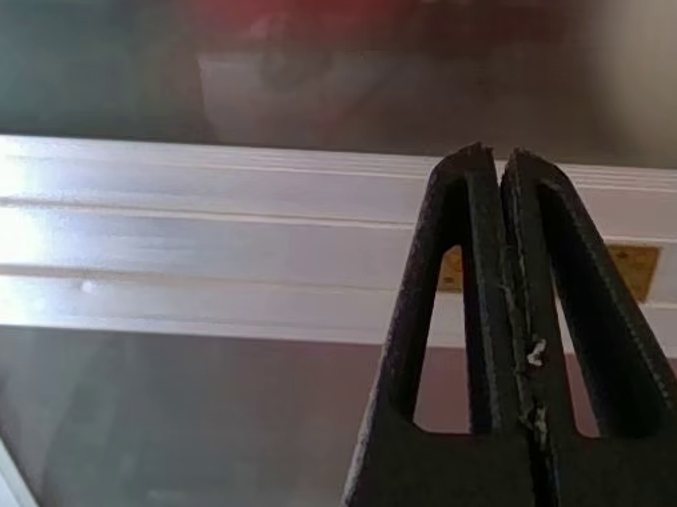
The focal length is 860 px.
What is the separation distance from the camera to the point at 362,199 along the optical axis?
1.072ft

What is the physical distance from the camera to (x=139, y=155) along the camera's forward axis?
1.095 feet

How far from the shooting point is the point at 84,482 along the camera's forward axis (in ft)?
1.707

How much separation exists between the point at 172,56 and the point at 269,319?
126 mm

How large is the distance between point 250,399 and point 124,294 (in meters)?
0.087

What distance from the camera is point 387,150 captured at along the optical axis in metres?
0.313

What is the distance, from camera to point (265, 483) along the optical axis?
49.4 centimetres

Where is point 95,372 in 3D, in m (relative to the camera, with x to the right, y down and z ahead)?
(-0.117, 0.057, 0.437)

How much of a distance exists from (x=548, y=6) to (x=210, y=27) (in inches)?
4.44

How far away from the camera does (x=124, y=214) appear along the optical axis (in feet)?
1.156

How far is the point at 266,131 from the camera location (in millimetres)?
317

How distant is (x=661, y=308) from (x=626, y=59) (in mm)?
100

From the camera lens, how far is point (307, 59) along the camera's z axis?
295 millimetres

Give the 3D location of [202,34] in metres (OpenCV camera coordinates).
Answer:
(-0.046, -0.075, 0.295)

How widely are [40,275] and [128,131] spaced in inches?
3.66

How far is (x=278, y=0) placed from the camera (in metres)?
0.282

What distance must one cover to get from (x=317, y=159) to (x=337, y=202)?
0.019 m

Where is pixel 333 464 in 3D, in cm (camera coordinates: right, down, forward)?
(-0.2, 11.1, 46.5)
